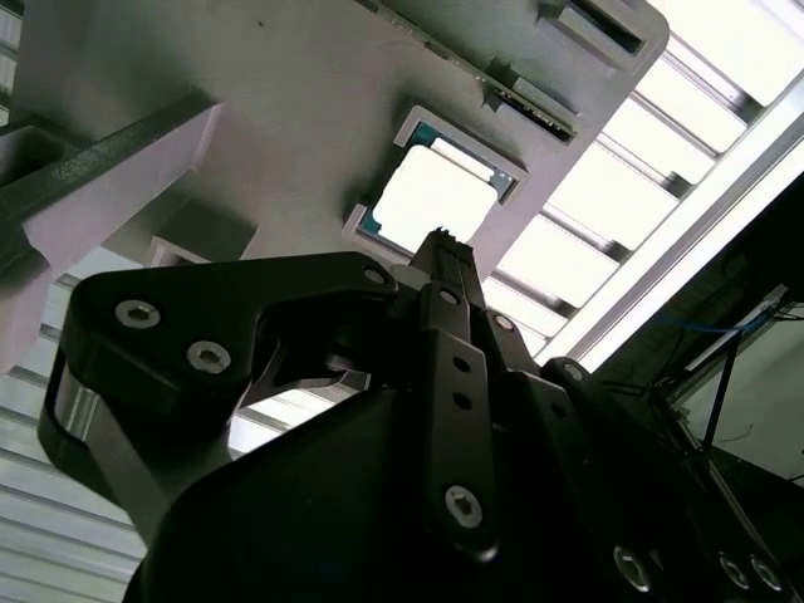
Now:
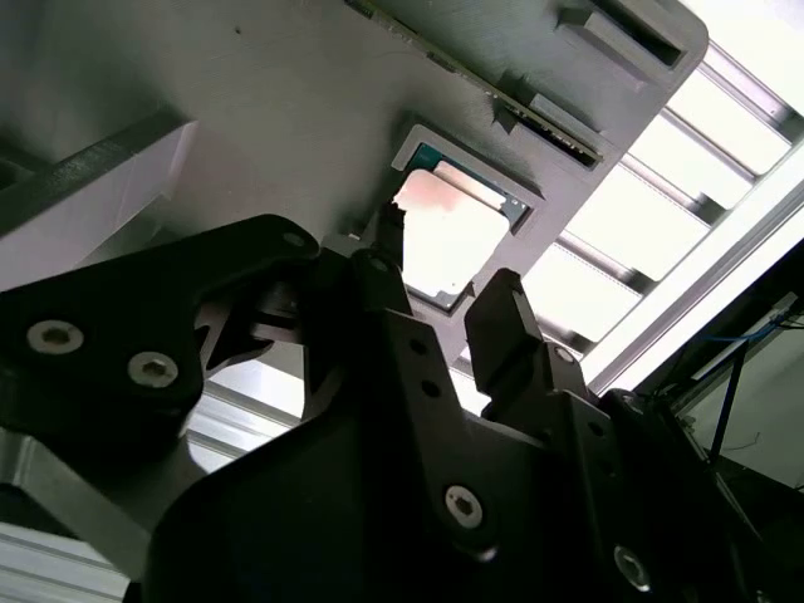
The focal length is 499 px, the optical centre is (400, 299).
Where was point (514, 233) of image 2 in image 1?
[502, 203]
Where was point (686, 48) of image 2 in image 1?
[645, 37]
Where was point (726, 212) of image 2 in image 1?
[692, 187]
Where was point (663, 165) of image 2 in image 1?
[635, 143]
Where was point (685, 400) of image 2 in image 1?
[680, 391]
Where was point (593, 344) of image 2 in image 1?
[576, 310]
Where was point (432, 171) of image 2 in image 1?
[430, 147]
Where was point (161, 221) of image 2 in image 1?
[189, 194]
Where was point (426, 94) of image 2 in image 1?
[424, 79]
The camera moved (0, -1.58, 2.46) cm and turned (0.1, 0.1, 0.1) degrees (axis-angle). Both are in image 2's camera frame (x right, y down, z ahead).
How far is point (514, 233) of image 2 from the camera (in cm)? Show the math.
Match in image 1: (502, 203)
Lens distortion: small
Without the rotation = (502, 203) rotated by (-0.1, -0.1, -0.1) degrees = (501, 204)
Disparity in y = 204 - 233 = -29 px
Pixels from centre = 204 - 299 = -95 px
Depth = (focal length * move down - pixels from centre * move ahead) / disparity = (499 * (-1.58) - (-95) * 2.46) / (-29) = (-788.42 - (-233.7)) / (-29) = -554.72 / (-29) = 19.1 cm
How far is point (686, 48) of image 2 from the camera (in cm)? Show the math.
Match in image 1: (645, 37)
Lens distortion: small
Without the rotation = (645, 37) rotated by (-0.1, -0.1, -0.1) degrees = (643, 38)
Disparity in x = 643 - 686 = -43 px
Pixels from centre = 643 - 400 = 243 px
Depth = (focal length * move right - pixels from centre * move ahead) / disparity = (499 * 0 - 243 * 2.46) / (-43) = (0 - 597.78) / (-43) = -597.78 / (-43) = 13.9 cm
